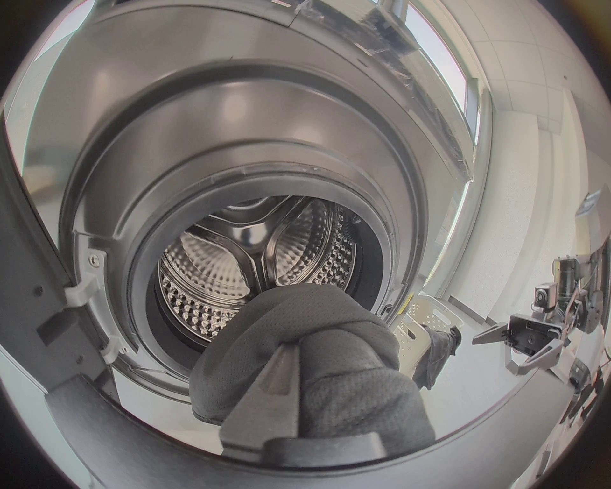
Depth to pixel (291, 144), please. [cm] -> 10.4 cm
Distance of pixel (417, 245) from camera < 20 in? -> Yes
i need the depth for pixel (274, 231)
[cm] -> 41.5 cm
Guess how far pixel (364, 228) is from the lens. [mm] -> 180 mm
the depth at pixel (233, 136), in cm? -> 8.7 cm
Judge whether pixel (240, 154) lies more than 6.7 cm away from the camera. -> Yes
